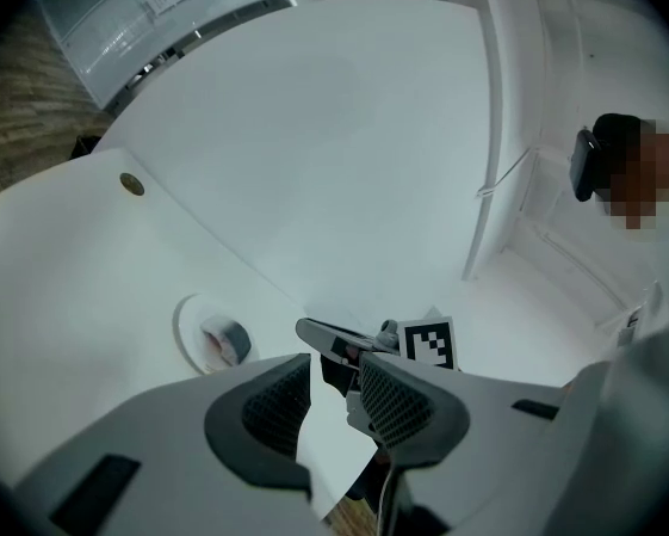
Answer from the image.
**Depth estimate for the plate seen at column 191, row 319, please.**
22.7 cm

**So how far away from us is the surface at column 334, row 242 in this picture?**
68.1 cm

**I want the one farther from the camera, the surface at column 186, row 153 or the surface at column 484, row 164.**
The surface at column 484, row 164

